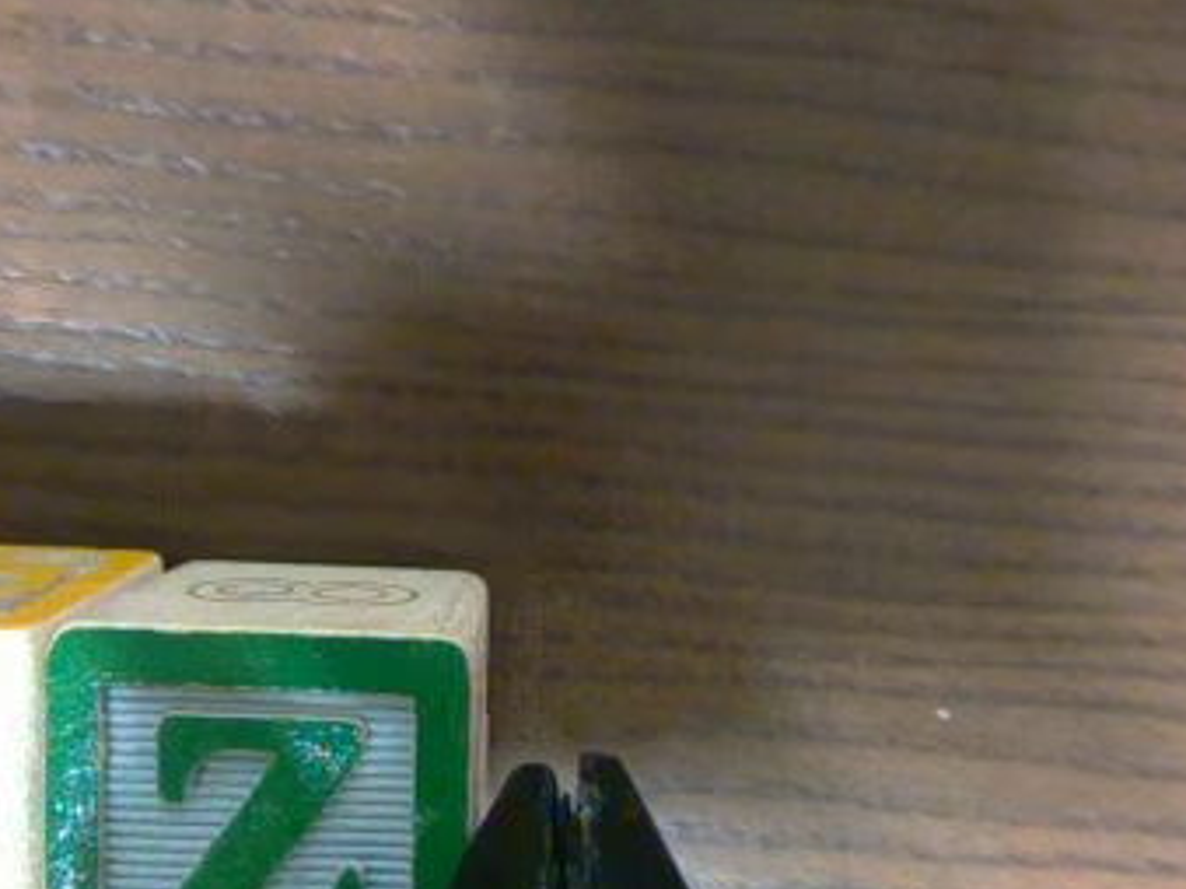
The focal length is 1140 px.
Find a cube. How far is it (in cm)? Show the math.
Pixel: (260, 687)
Opposite edges: (50, 799), (477, 810)
Size in the image = sqrt((477 - 50)**2 + (810 - 799)**2) = 427 px
Real size ~ 3.0 cm
Distance from the camera = focal length * real size / size in the image = 1140 * 3.0 / 427 = 8.0 cm
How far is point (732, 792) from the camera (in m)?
0.113
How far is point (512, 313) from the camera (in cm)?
11.0
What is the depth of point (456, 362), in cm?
11.0
